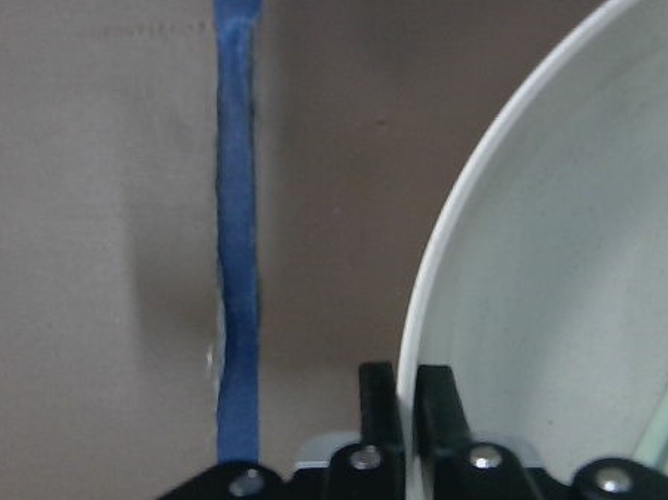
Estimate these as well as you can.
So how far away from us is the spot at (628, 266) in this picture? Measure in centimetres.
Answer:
approximately 17.0 centimetres
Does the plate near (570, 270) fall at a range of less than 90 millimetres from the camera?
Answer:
nope
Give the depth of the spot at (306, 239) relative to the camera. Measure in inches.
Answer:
approximately 6.1 inches
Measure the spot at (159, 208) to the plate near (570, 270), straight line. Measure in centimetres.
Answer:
approximately 9.8 centimetres
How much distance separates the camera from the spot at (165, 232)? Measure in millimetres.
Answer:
approximately 152 millimetres
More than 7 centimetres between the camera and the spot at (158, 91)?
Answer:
yep
